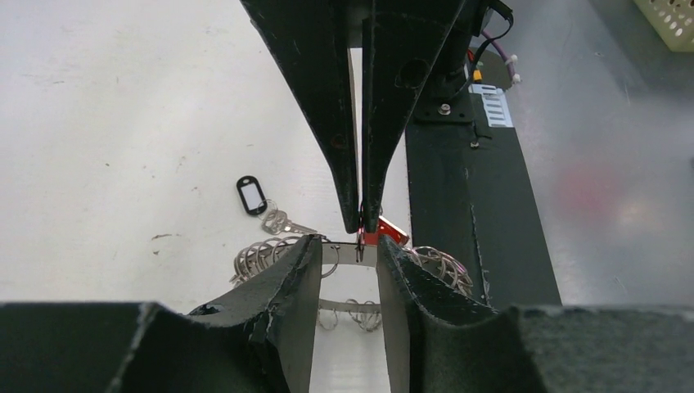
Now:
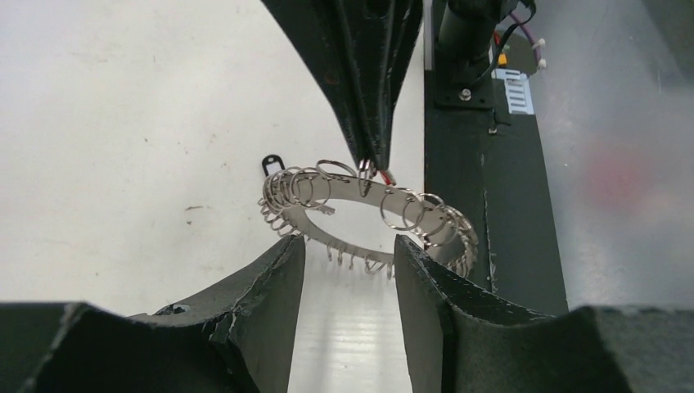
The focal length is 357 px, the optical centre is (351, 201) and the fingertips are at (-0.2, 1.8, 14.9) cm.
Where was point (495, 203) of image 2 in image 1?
[483, 218]
